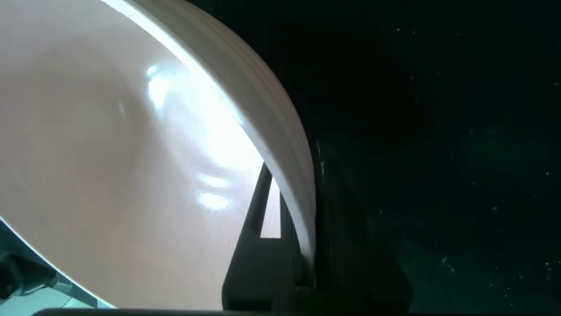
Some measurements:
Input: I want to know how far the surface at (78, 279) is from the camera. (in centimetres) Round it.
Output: 20
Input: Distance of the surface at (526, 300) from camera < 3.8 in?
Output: No.
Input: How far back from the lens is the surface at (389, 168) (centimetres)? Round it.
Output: 14
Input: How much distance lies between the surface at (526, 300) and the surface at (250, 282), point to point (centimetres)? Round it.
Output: 15
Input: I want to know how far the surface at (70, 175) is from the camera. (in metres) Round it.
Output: 0.20
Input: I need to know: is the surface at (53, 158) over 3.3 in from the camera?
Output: Yes.
